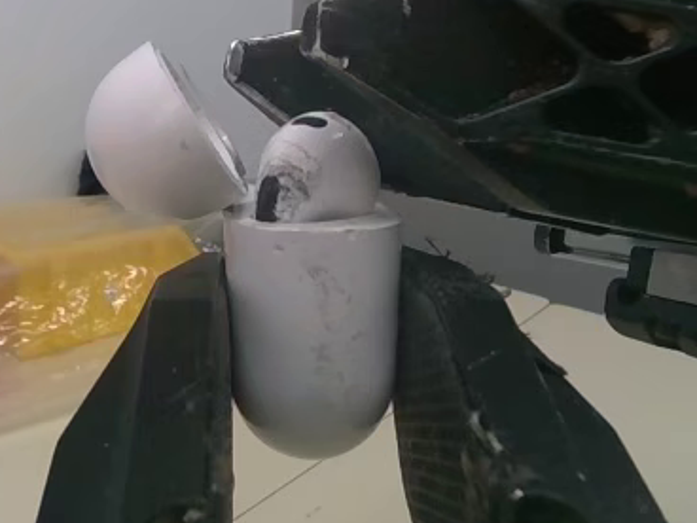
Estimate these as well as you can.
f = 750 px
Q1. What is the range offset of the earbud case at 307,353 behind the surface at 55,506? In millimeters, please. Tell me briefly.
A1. It's 21 millimeters farther away.

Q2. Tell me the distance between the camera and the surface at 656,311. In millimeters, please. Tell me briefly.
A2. The camera is 110 millimeters from the surface at 656,311.

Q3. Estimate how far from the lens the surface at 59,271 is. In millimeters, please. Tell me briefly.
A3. I'd say 431 millimeters.

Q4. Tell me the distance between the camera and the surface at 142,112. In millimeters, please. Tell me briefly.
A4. The camera is 79 millimeters from the surface at 142,112.

